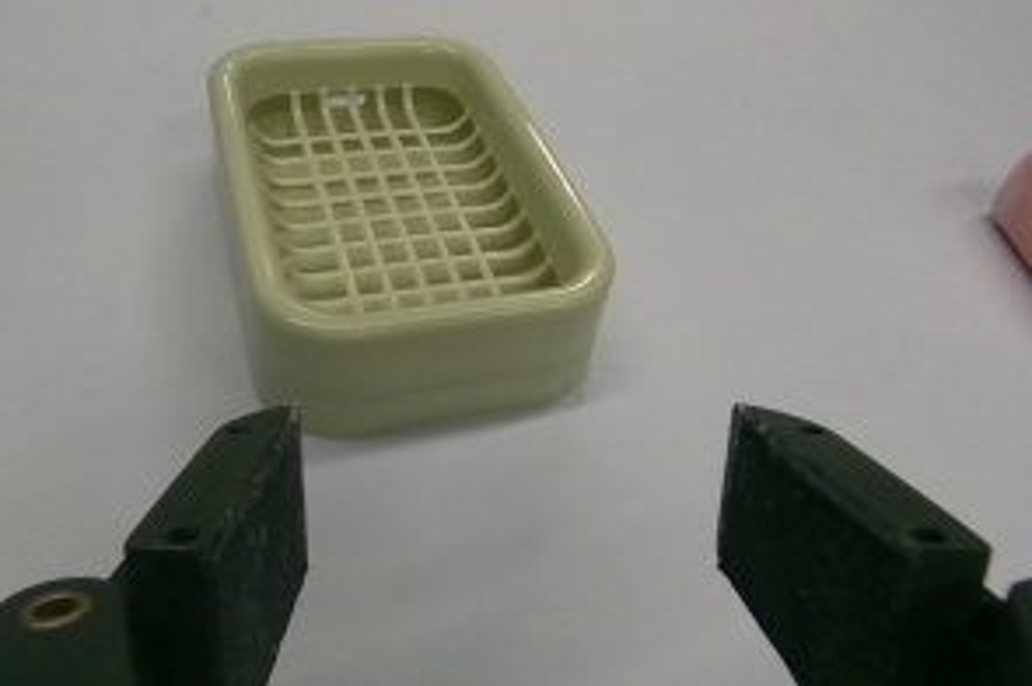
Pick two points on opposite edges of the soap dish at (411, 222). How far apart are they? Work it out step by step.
True span ~ 8.5 cm
Edges: (236, 252), (578, 198)
Span in pixels = sqrt((578 - 236)**2 + (252 - 198)**2) = 346 px
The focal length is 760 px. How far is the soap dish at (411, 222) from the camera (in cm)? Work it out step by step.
Distance from the camera = focal length * true span / span in pixels = 760 * 8.5 / 346 = 18.7 cm
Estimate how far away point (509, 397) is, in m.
0.184
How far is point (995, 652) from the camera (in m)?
0.065
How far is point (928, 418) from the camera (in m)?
0.200
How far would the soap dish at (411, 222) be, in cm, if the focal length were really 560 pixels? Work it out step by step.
Distance from the camera = focal length * true span / span in pixels = 560 * 8.5 / 346 = 13.8 cm
